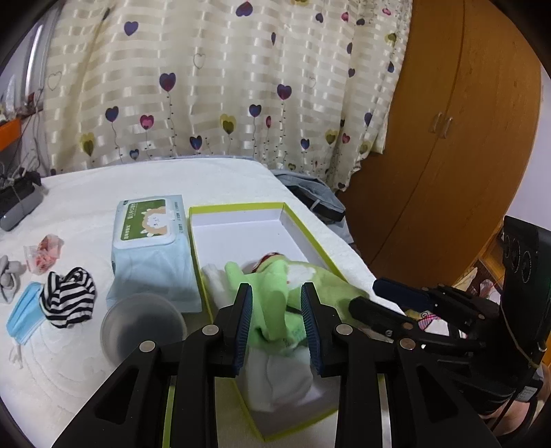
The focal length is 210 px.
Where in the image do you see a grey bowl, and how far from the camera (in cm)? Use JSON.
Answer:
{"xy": [143, 327], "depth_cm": 12.8}

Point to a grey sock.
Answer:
(9, 279)

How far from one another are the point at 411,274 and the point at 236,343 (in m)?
1.009

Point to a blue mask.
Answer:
(24,315)

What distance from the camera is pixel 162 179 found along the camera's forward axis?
37.7 centimetres

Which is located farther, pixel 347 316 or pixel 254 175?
pixel 254 175

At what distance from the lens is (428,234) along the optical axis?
2.398ft

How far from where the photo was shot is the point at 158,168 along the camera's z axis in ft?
1.344

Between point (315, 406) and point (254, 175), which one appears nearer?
point (315, 406)

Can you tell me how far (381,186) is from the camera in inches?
35.64

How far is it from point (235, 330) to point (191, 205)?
0.297 m

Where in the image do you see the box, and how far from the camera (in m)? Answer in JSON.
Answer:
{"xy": [241, 209], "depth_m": 0.309}

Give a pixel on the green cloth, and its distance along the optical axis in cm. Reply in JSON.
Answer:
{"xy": [272, 310], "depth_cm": 14.2}

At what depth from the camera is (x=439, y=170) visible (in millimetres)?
633

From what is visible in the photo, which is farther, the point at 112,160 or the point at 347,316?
the point at 112,160

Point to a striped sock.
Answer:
(69, 300)

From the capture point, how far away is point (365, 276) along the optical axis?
295 millimetres

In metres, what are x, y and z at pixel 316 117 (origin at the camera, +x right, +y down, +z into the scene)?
(0.171, -0.480, 0.771)

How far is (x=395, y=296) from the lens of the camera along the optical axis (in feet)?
0.517

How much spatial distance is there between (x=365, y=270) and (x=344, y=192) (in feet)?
2.863

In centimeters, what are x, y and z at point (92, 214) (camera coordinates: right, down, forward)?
(-30.4, -3.2, 25.6)

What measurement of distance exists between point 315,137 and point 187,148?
21.00 inches

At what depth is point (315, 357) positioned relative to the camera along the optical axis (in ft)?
0.241
